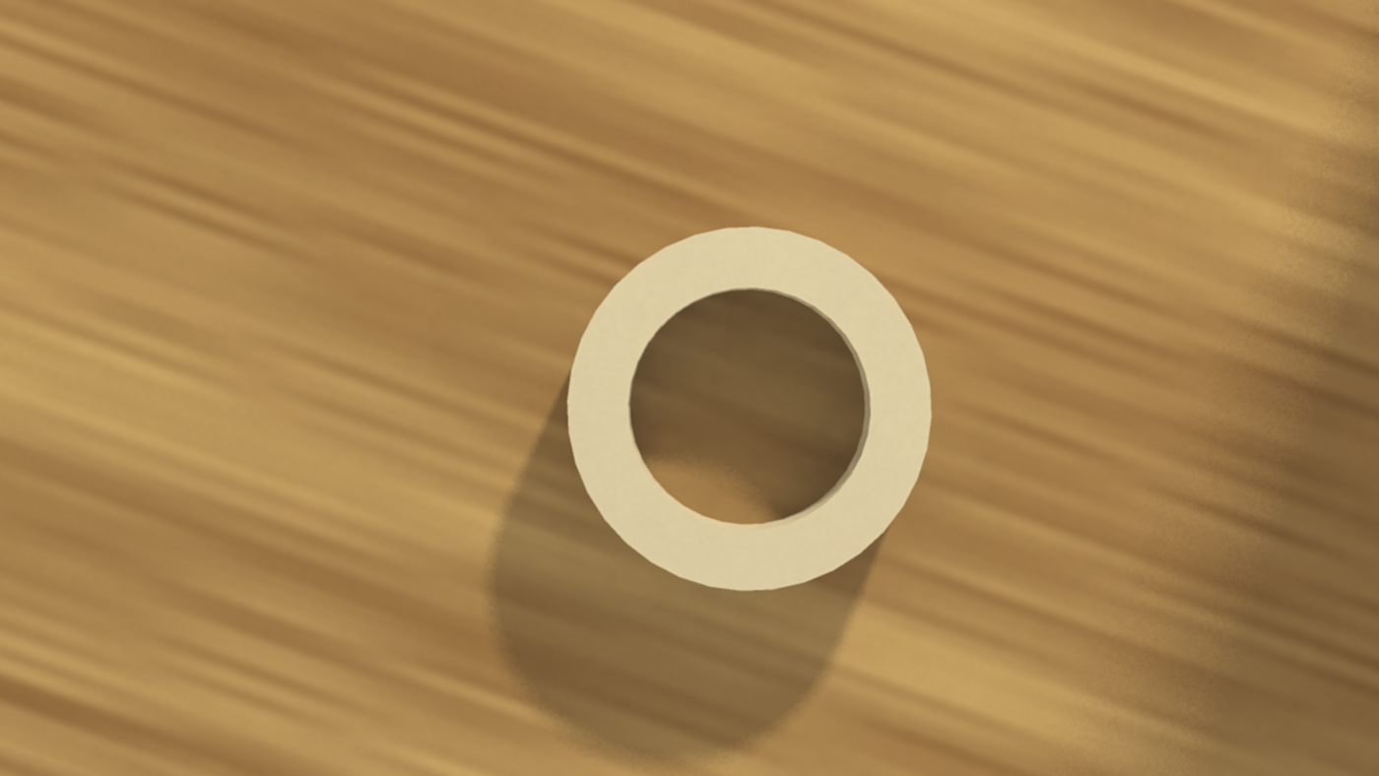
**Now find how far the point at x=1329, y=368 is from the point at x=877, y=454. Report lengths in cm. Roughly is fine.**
about 7 cm

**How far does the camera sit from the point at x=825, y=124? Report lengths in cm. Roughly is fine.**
about 61 cm

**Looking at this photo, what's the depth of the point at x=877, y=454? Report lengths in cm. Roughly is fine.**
about 59 cm

